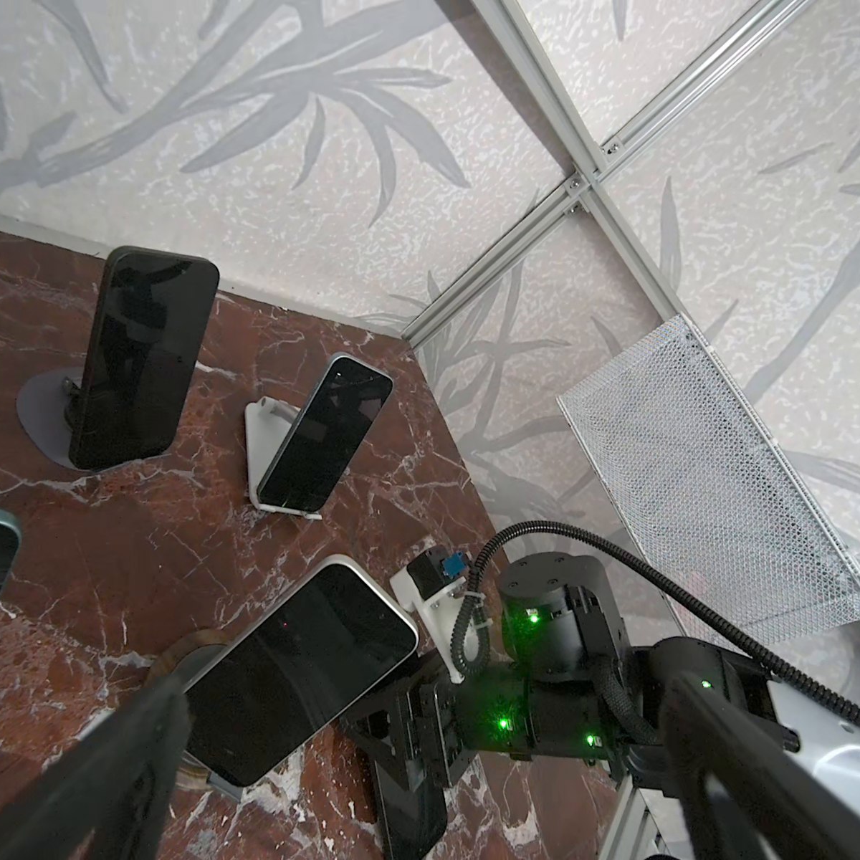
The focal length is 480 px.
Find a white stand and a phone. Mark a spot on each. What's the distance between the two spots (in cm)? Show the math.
White stand: at (271, 416), depth ≈ 50.3 cm
Phone: at (334, 637), depth ≈ 26.4 cm
Difference in the image plane ≈ 16.1 cm
Depth difference = 50.3 - 26.4 = 23.9 cm
Straight-line distance = √(difference in the image plane² + depth difference²) = √(16.1² + 23.9²) = 28.8 cm
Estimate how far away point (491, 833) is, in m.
0.462
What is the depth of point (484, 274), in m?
0.807
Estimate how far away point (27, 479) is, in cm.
32.3
